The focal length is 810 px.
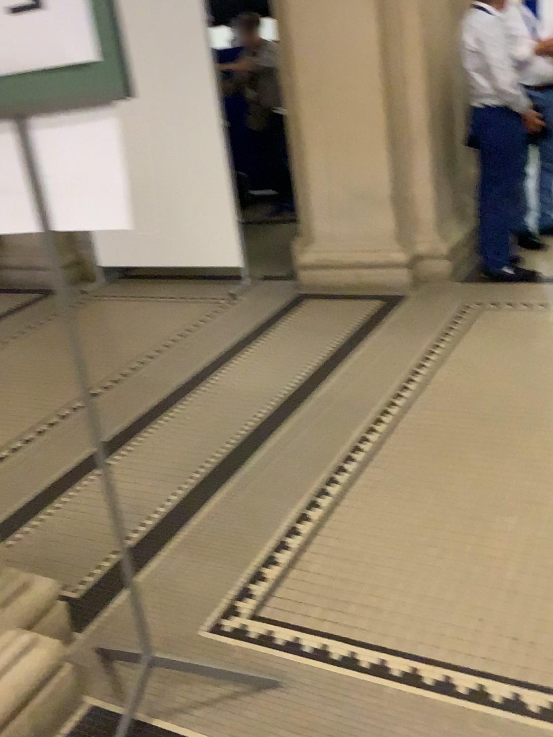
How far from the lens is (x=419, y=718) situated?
1.88 meters

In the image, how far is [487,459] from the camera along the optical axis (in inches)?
113

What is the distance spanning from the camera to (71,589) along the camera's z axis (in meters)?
2.48

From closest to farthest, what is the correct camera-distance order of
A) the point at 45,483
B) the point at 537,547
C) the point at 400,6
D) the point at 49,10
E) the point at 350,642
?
the point at 49,10 < the point at 350,642 < the point at 537,547 < the point at 45,483 < the point at 400,6

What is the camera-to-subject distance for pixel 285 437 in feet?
10.6

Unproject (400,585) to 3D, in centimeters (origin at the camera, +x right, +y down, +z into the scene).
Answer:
(35, 61, 232)

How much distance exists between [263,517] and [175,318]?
7.55ft

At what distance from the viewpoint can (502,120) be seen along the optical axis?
14.3 ft

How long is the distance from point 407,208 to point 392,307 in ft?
2.19

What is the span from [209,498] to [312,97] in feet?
8.67

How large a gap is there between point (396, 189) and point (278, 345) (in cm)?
125

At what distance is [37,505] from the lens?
2.95 m

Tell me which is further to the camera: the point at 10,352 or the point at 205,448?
the point at 10,352

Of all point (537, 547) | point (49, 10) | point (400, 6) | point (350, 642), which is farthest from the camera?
point (400, 6)

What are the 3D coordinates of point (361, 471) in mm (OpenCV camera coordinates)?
(302, 364, 2908)

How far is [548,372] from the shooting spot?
3.46m

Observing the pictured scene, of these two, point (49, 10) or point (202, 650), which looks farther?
point (202, 650)

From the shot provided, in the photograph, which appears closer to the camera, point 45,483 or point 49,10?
point 49,10

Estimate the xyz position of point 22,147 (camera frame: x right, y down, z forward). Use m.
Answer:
(-0.49, -0.42, 1.52)

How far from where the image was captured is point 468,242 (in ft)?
16.4

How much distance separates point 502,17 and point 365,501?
2.85 meters

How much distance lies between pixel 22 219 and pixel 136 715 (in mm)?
1198

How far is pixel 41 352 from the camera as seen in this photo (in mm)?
4596
